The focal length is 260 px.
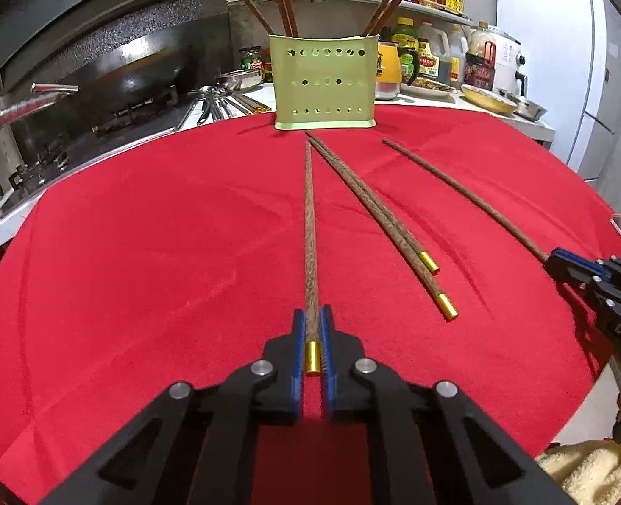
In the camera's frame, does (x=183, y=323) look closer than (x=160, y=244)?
Yes

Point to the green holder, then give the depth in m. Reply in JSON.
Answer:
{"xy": [322, 83], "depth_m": 0.279}

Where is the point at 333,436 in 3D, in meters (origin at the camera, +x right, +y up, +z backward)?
(0.010, -0.080, -0.093)

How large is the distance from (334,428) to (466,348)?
8.0 centimetres

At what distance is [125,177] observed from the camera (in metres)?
0.267

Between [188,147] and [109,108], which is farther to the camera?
[109,108]

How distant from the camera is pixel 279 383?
0.246 feet

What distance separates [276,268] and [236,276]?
2.5 cm

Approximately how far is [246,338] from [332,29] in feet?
2.932

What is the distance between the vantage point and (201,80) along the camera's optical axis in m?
0.626

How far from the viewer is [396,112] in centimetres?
38.3

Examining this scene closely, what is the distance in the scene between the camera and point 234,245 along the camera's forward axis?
0.573 ft

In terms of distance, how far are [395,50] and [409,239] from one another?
451 mm

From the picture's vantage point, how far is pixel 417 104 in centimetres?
46.2

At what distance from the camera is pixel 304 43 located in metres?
0.238

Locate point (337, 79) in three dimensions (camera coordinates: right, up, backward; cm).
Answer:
(3.4, 21.8, -27.6)

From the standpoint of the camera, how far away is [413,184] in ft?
0.732

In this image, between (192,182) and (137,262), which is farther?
(192,182)
